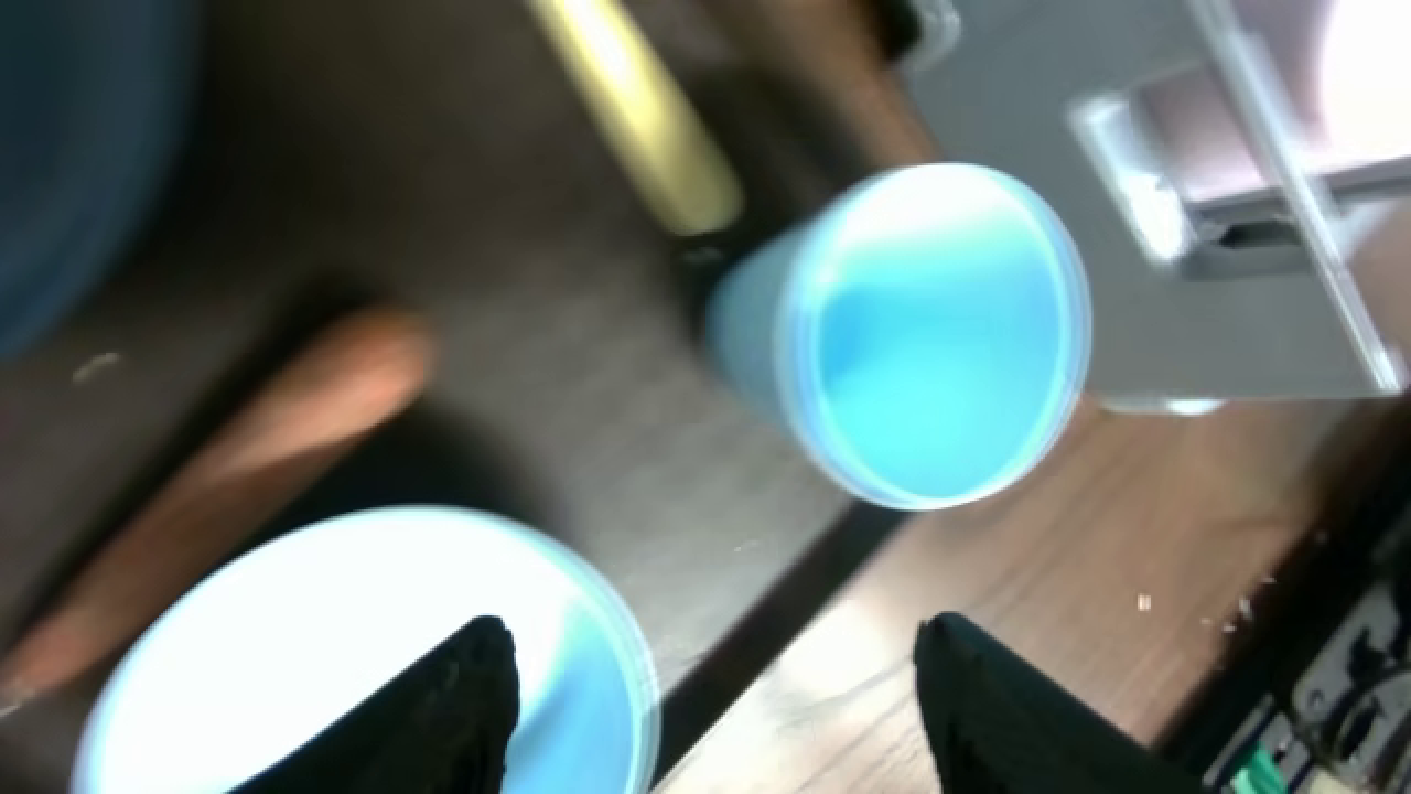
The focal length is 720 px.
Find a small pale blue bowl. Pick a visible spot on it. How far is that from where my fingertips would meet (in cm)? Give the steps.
Where the fingertips would meet: pixel (704, 651), depth ≈ 9.5 cm
Small pale blue bowl: pixel (898, 323), depth ≈ 21.3 cm
Forward = object depth - fingertip depth = 21.3 - 9.5 = 11.8 cm
Right of the fingertips ≈ 5.6 cm
Down from the fingertips ≈ -5.6 cm
Distance = √(forward² + right² + down²) = √(11.8² + 5.6² + (-5.6)²) = 14.2 cm
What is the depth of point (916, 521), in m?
0.265
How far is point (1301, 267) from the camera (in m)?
0.187
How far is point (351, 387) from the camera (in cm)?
17.3
